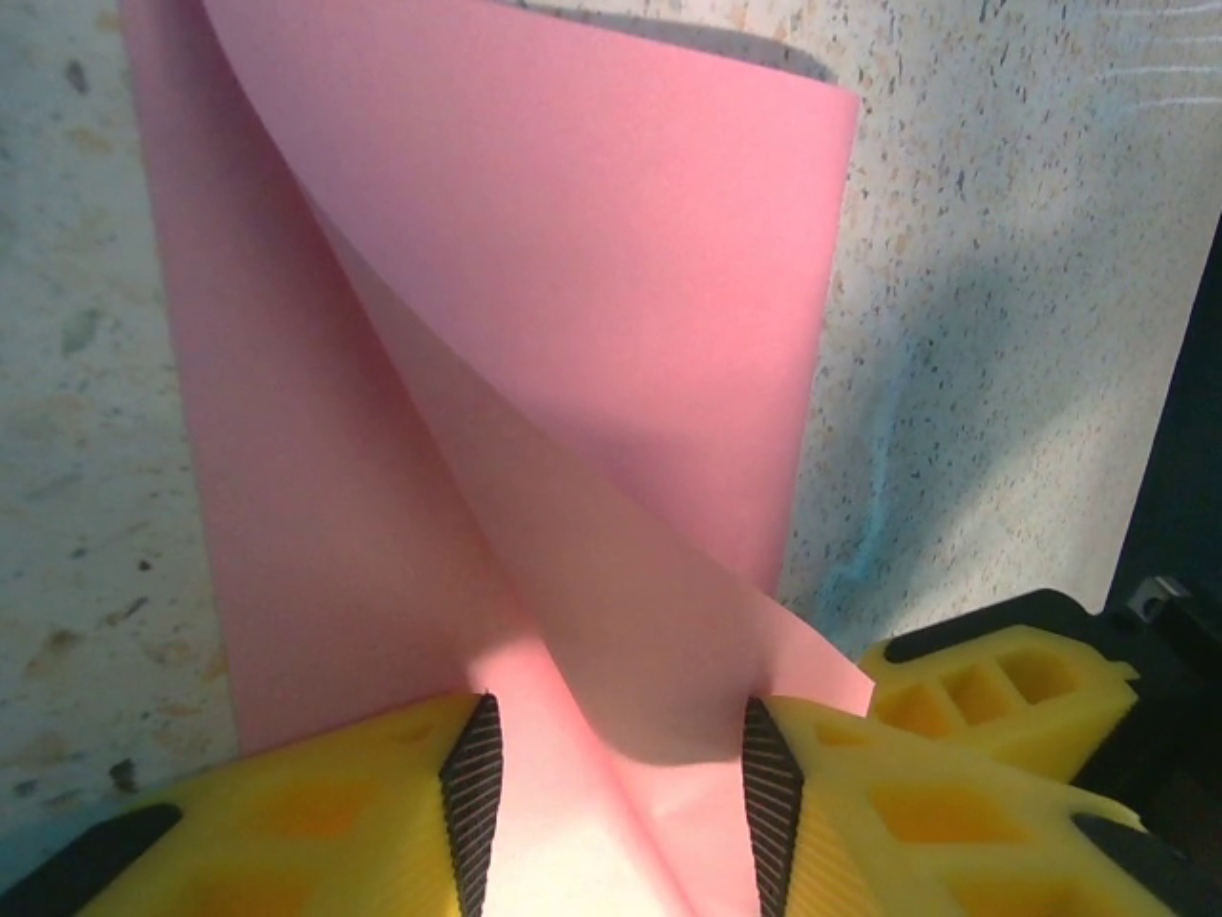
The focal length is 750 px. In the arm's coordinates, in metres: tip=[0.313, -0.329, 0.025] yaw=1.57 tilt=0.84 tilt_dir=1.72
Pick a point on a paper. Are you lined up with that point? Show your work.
Paper: at (499, 256)
Where the gripper would land if lowered vertically: (568, 696)
Gap right in the picture ≈ -0.004 m
Gap up in the picture ≈ 0.057 m
Picture right, in the arm's axes = (cos(yaw), sin(yaw)) = (cos(1.57), sin(1.57)) = (0.001, 1.000)
Picture up, in the arm's axes = (-sin(yaw), cos(yaw)) = (-1.000, 0.001)
Move = gap right × picture right + gap up × picture up = -0.004 × (0.001, 1.000) + 0.057 × (-1.000, 0.001) = (-0.057, -0.004) m
Target = tip + move = (0.313, -0.329) + (-0.057, -0.004) = (0.256, -0.333) m
Distance to move = √((-0.057)² + (-0.004)²) = 0.057 m
Lined up (within 0.02 m)? 0.057 ≥ 0.02, so no
